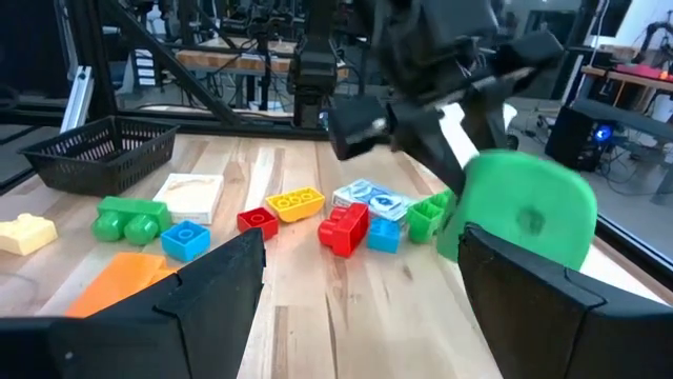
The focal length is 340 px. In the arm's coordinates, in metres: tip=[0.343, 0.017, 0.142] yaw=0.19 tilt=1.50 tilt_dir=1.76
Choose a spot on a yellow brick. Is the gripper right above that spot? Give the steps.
Yellow brick: pixel (28, 232)
Spot straight below the gripper: below the picture
Offset right in the picture ≈ -0.286 m
Offset up in the picture ≈ 0.171 m
Picture right, in the arm's axes = (cos(yaw), sin(yaw)) = (cos(0.19), sin(0.19)) = (0.982, 0.189)
Picture up, in the arm's axes = (-sin(yaw), cos(yaw)) = (-0.189, 0.982)
Move = offset right × picture right + offset up × picture up = -0.286 × (0.982, 0.189) + 0.171 × (-0.189, 0.982) = (-0.313, 0.114) m
Goal = tip + move = (0.343, 0.017) + (-0.313, 0.114) = (0.030, 0.131) m
Length of the move = √((-0.313)² + 0.114²) = 0.333 m
Lined up (within 0.02 m)? 0.333 ≥ 0.02, so no
